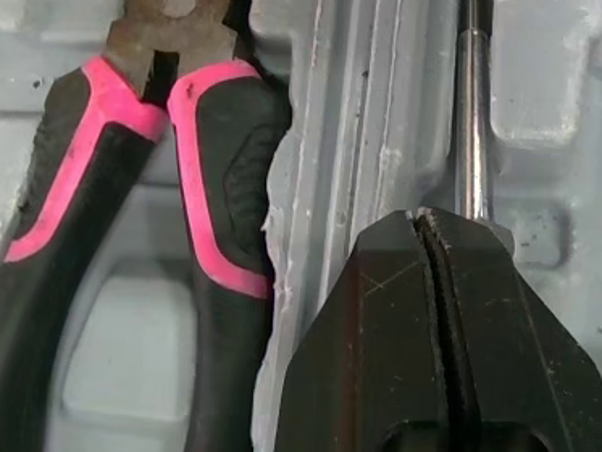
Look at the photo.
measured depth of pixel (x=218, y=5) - 121 mm
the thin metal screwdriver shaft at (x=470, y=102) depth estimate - 112 mm
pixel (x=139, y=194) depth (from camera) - 128 mm
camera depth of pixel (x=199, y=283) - 112 mm
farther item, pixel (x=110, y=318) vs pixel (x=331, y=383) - pixel (x=110, y=318)
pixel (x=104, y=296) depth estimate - 123 mm
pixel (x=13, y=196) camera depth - 126 mm
